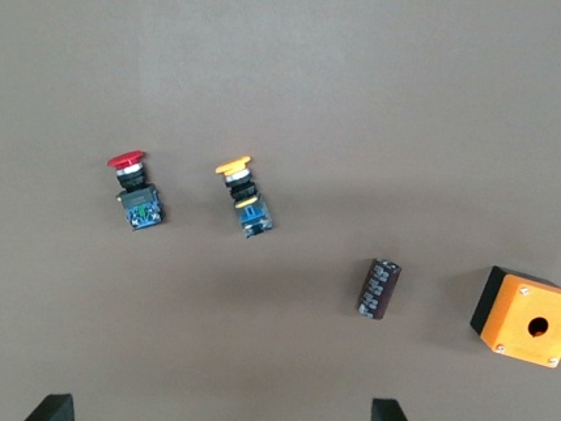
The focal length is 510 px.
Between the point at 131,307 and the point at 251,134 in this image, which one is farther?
the point at 131,307

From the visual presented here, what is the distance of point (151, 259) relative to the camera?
0.561m

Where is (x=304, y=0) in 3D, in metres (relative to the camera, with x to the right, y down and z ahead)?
(0.023, -0.208, 0.509)

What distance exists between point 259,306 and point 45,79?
1.102 feet

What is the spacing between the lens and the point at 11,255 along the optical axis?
557 millimetres

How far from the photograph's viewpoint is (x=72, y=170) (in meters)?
0.540

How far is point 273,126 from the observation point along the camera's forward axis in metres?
0.534

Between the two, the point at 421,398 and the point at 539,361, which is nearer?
the point at 539,361

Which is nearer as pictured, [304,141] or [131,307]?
[304,141]

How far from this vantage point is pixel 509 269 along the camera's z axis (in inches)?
22.44

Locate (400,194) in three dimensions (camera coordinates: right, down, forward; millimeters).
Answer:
(129, -17, 551)

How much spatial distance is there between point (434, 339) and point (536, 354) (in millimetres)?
106

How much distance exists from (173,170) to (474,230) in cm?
33.3

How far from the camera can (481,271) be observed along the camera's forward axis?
0.570 m

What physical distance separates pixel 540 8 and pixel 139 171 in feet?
1.426

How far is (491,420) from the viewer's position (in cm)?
60.9

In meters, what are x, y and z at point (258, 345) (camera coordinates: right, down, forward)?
(-0.026, 0.158, 0.584)

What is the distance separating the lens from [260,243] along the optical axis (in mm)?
559

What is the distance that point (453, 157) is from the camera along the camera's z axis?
0.544 m

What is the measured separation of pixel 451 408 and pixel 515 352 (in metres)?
0.130

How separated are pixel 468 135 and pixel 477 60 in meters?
0.075
